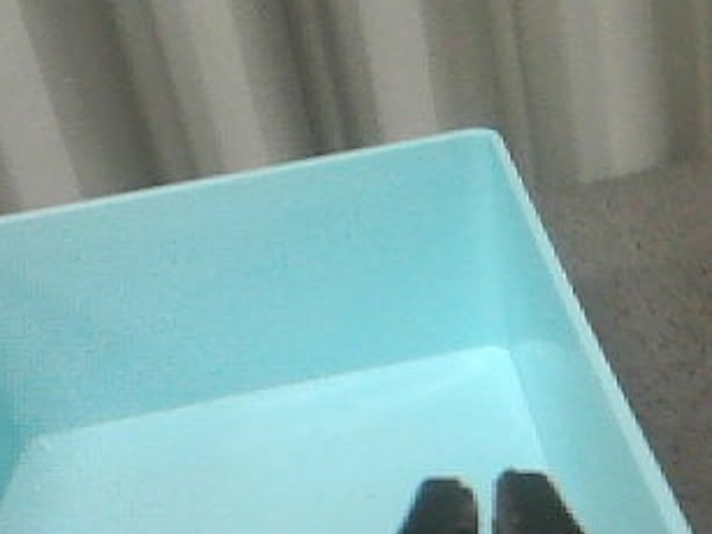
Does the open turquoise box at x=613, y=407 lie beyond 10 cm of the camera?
yes
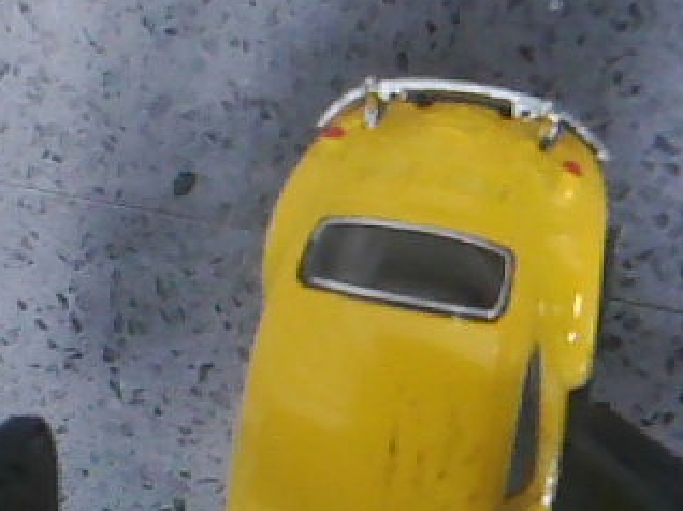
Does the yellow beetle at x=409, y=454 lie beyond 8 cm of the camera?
yes
